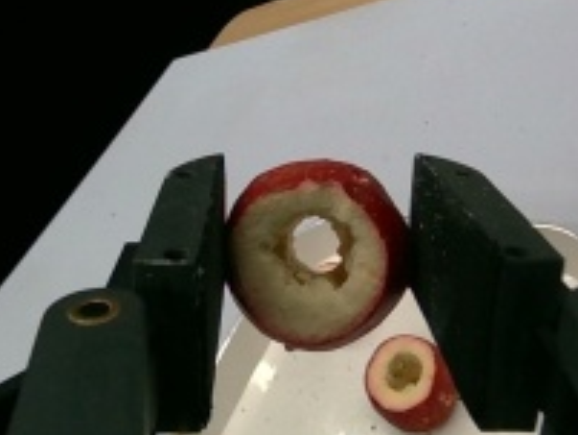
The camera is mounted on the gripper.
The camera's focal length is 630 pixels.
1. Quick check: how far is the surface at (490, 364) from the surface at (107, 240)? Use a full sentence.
A string stretched from the surface at (490, 364) to the surface at (107, 240) would measure 41.9 centimetres.
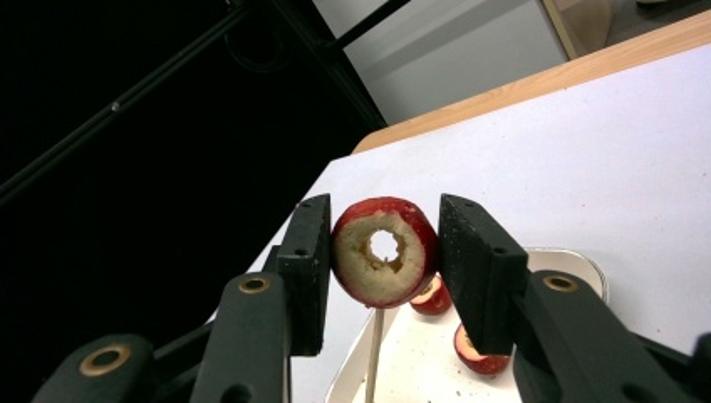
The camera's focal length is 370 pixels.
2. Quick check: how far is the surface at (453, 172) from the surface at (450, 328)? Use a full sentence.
A string stretched from the surface at (453, 172) to the surface at (450, 328) would measure 18.4 centimetres.
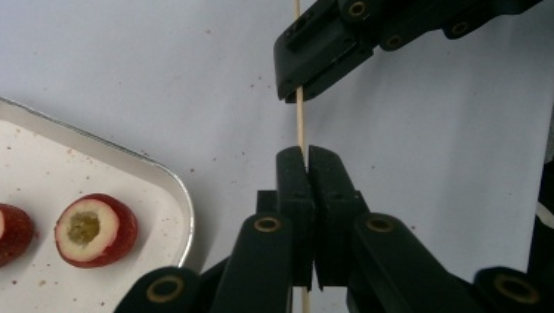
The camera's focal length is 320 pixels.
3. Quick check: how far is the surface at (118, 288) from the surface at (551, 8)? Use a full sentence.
A string stretched from the surface at (118, 288) to the surface at (551, 8) would measure 27.1 centimetres.
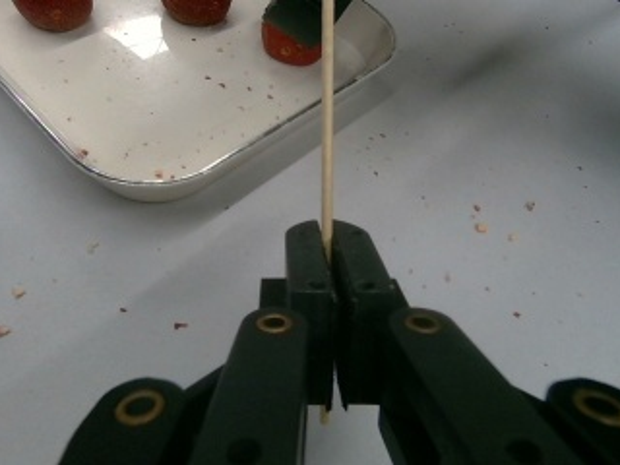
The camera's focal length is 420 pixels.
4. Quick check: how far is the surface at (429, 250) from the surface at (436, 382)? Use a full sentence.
A string stretched from the surface at (429, 250) to the surface at (436, 382) would measure 10.0 centimetres.
